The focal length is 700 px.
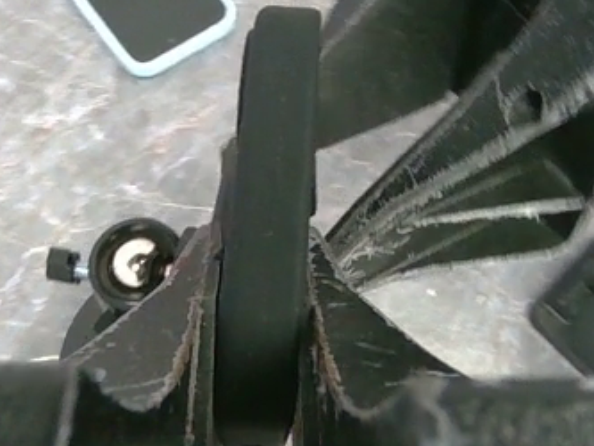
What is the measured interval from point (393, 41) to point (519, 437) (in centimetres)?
16.6

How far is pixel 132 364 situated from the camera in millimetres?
81

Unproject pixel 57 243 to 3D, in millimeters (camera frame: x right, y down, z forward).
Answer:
(-127, 11, 369)

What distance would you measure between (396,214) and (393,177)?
0.037ft

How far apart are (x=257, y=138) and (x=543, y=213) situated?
109mm

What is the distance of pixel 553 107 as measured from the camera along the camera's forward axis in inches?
5.57

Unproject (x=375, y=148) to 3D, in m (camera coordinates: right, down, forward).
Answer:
(0.045, -0.043, 0.402)

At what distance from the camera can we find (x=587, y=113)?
156mm

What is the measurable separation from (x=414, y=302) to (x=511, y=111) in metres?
0.23

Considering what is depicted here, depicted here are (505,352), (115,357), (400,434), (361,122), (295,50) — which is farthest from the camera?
(505,352)

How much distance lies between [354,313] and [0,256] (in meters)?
0.31

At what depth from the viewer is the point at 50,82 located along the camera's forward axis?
0.40m

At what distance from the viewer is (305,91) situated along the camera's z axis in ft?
0.36

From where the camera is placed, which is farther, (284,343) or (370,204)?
(370,204)

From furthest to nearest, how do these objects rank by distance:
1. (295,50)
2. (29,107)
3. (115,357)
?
(29,107)
(295,50)
(115,357)

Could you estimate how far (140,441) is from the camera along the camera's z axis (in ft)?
0.15

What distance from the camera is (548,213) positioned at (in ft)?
0.61

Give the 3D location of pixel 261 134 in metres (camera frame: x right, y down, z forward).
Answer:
(-0.005, -0.014, 0.106)

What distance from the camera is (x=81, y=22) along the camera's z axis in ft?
1.36

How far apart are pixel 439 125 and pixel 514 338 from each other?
0.786 feet

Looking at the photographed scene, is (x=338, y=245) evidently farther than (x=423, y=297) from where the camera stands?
No

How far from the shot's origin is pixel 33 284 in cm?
36.1

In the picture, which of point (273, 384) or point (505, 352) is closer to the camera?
point (273, 384)
